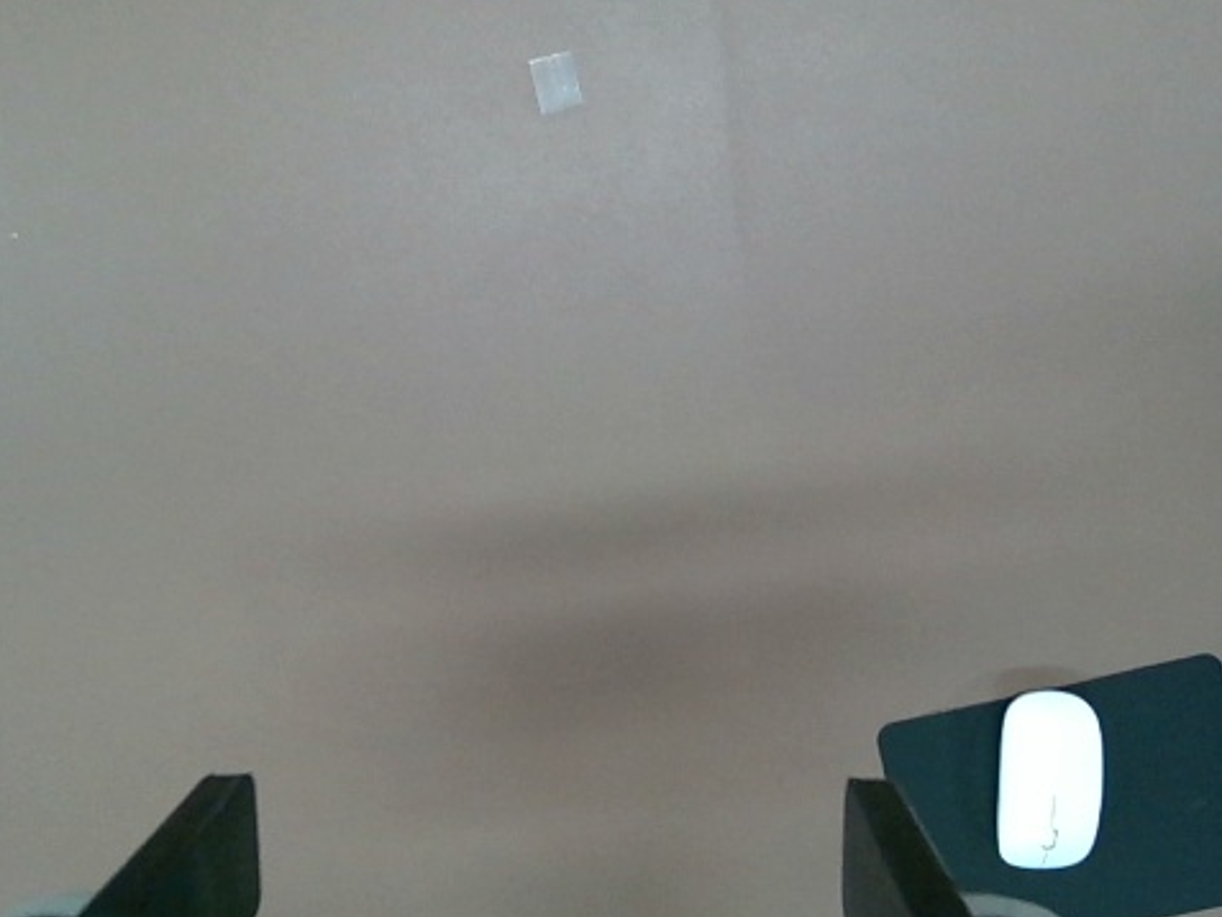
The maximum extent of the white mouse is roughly 4 inches.
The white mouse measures 2 inches across.
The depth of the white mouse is 23 inches.
